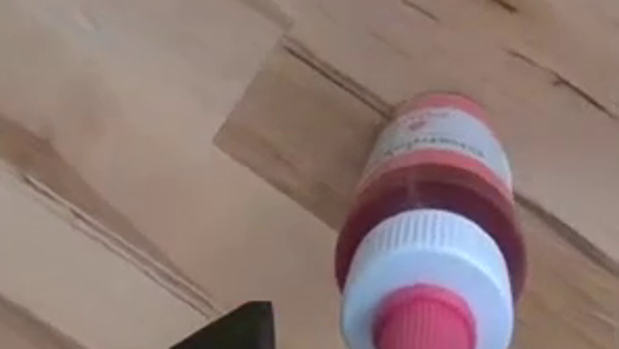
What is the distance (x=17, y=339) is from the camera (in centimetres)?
23.8

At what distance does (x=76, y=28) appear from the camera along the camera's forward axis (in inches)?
7.87

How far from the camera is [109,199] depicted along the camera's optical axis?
215 millimetres

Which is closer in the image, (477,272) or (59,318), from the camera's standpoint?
(477,272)

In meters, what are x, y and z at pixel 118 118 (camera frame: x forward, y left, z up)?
(0.206, 0.055, 0.016)

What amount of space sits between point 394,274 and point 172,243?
12.5cm

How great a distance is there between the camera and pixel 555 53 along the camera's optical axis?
0.572ft

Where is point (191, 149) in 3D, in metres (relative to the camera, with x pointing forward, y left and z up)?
(0.204, 0.034, 0.007)

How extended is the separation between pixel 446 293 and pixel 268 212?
11.1 centimetres

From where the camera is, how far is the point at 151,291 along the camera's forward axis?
222 mm

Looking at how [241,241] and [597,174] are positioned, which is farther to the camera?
[241,241]

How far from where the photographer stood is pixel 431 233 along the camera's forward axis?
10.5 centimetres

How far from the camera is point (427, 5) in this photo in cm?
17.8

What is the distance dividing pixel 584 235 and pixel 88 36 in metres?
0.15

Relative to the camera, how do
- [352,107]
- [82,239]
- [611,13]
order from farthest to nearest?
[82,239]
[352,107]
[611,13]

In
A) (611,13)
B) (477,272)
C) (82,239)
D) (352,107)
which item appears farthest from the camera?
(82,239)

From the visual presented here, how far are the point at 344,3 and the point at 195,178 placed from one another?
2.67 inches

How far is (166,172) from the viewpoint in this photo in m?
0.21

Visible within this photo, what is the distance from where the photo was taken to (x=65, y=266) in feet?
0.74

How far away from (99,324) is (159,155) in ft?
0.21

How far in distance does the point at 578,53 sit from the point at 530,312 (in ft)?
0.26

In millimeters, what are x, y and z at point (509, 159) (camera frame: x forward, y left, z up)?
(185, -56, 4)
